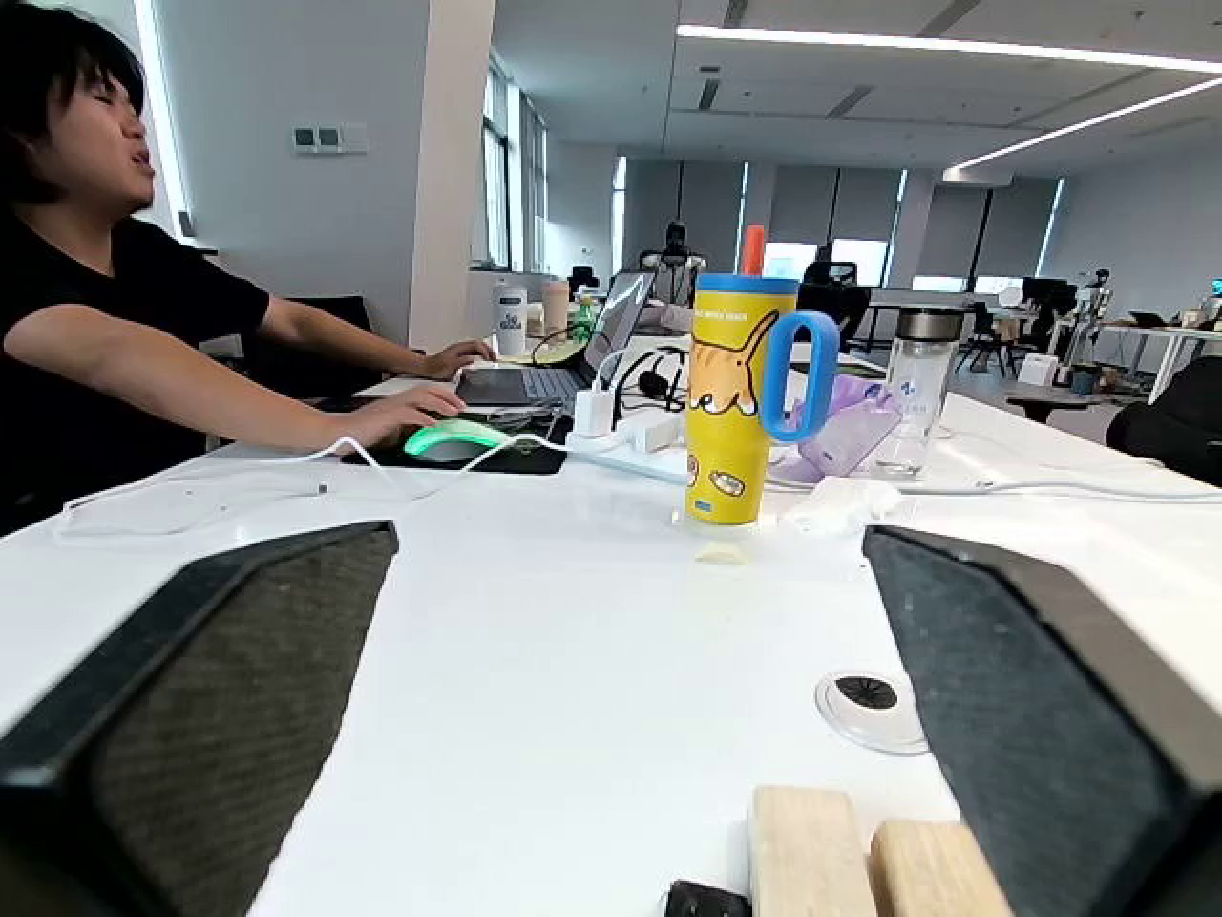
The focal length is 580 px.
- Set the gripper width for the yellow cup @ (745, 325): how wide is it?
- 112 millimeters
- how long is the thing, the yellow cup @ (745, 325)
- 201 millimeters
